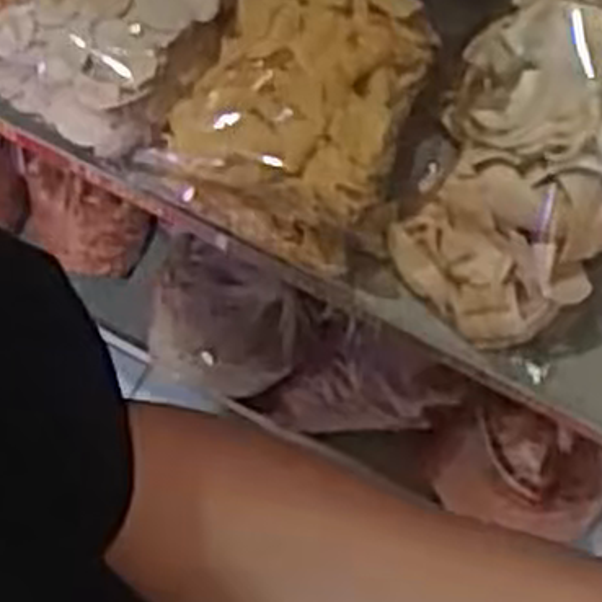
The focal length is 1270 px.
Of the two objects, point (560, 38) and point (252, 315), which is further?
point (252, 315)

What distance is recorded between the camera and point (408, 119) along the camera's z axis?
1006mm

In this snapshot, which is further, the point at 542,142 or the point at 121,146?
the point at 121,146

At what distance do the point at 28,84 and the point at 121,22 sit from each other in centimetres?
9.0

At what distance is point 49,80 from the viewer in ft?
3.205

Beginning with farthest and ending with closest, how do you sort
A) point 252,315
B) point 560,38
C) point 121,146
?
point 252,315, point 121,146, point 560,38

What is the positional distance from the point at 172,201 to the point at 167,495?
55.5 cm

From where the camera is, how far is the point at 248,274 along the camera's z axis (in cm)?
118.8

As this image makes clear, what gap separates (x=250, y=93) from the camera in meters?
0.935

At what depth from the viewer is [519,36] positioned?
92.4 centimetres

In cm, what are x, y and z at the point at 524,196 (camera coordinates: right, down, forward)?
(15.9, -7.5, 91.4)

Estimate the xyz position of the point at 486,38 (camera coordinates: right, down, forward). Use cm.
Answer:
(13.9, -19.7, 94.8)

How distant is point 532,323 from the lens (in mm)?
958

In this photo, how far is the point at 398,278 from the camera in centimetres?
100.0

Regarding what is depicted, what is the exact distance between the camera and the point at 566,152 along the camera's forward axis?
891 mm

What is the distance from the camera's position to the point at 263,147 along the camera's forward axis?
3.026ft

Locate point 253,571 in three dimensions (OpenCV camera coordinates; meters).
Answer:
(-0.017, 0.091, 0.443)

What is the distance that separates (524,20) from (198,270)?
0.428 m

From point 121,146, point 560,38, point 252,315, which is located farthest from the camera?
point 252,315

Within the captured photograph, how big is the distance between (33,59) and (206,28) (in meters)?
0.139

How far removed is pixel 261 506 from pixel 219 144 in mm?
515

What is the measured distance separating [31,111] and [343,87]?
0.834ft

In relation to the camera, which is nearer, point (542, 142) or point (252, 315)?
point (542, 142)
